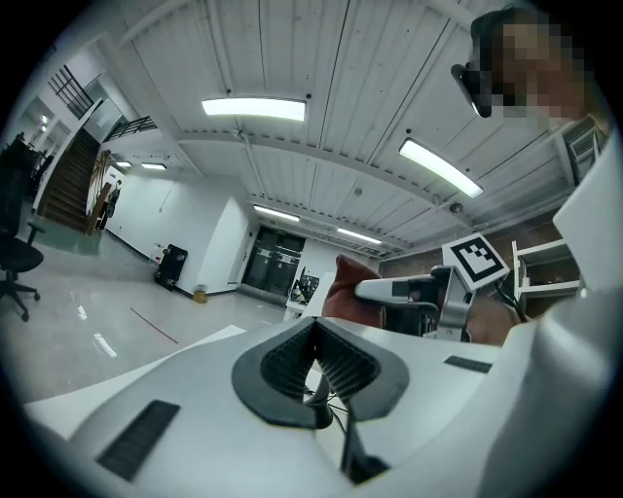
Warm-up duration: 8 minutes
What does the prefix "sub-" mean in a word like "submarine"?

The prefix "sub-" means under or below.

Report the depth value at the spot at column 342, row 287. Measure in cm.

21 cm

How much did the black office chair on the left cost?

The photo can't show that.

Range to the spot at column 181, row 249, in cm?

247 cm

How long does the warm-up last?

The warm-up lasts 8 minutes.

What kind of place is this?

A large indoor workspace or lab.

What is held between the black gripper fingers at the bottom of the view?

Nothing that I can see.

